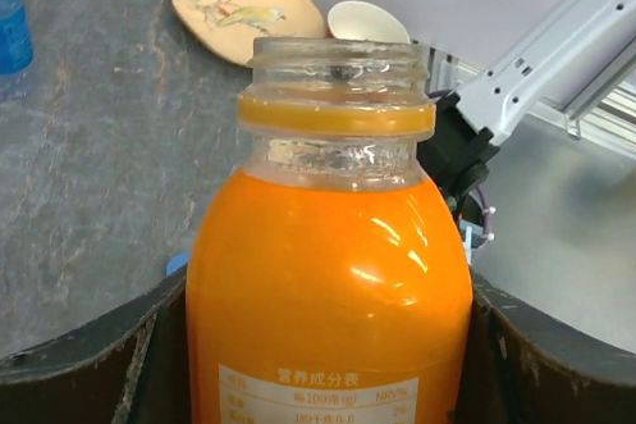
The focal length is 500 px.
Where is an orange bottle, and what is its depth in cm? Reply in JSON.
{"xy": [329, 295], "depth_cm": 8.3}
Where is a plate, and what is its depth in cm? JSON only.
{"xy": [229, 4], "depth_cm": 68.0}
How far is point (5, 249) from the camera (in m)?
0.423
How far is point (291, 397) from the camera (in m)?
0.087
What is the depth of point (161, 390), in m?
0.041
